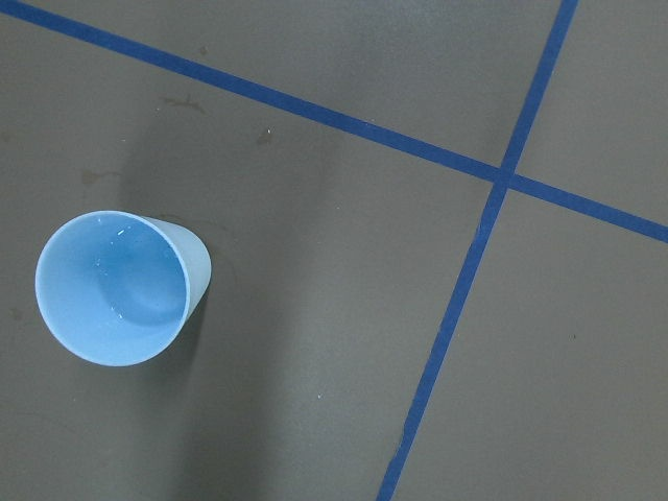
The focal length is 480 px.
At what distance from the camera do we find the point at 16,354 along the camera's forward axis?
32.4 centimetres

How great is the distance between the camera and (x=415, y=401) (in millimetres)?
327

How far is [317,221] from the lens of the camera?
314 millimetres

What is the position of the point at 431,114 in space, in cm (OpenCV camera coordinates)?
(6.2, -8.6, 30.7)

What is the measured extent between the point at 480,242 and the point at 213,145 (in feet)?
0.60

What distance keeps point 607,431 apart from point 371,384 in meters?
0.17

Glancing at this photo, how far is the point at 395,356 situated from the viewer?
0.32 meters

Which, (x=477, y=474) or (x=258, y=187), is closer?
(x=258, y=187)

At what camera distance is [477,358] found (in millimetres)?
324

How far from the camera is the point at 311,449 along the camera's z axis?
1.083 feet

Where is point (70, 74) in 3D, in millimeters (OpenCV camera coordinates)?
(-167, -110, 304)

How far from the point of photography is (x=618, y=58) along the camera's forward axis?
304 mm

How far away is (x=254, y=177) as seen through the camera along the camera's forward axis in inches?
12.25

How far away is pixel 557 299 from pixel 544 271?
0.068 ft

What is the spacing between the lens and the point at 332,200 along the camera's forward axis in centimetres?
31.3

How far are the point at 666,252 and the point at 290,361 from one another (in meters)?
0.26

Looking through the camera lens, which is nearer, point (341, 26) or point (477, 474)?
point (341, 26)

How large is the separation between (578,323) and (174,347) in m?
0.27

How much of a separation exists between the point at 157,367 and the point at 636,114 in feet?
1.17

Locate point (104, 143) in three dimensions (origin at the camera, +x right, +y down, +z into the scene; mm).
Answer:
(-147, -67, 308)
